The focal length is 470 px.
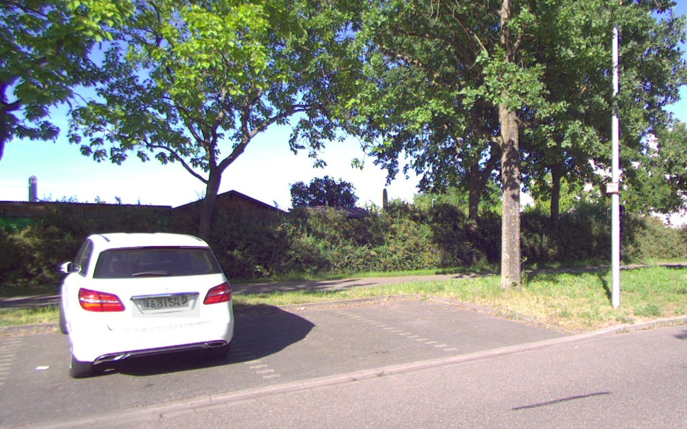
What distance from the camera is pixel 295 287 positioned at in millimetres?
11642

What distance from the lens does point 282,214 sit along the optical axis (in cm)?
1624

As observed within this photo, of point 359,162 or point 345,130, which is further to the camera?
point 345,130

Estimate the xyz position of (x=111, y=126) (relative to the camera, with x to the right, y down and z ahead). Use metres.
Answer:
(-8.54, -3.11, 17.97)

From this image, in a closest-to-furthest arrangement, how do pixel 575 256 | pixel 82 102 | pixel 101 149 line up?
pixel 82 102
pixel 101 149
pixel 575 256

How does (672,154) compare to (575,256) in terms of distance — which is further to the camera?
(575,256)

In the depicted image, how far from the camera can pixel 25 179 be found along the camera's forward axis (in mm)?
20143

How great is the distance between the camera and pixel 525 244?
21.2 meters

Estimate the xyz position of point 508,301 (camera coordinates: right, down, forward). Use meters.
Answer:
(3.37, 1.72, 9.52)

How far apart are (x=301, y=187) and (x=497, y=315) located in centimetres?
1902

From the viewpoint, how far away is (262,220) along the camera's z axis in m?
15.4

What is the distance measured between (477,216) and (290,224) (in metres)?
9.71

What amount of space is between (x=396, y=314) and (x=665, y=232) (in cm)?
2583

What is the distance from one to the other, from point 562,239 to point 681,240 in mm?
16178

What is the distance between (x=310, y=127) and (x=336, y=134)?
163 centimetres

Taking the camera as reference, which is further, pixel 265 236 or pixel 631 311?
pixel 265 236

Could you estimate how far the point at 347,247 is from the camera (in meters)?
16.5

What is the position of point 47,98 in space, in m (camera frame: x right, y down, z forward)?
(-5.76, -2.18, 9.58)

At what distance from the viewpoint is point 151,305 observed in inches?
205

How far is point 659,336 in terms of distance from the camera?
23.7 feet

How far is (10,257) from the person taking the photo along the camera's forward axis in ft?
39.9

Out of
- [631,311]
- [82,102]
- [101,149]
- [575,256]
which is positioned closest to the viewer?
[631,311]

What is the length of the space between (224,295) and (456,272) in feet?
39.9
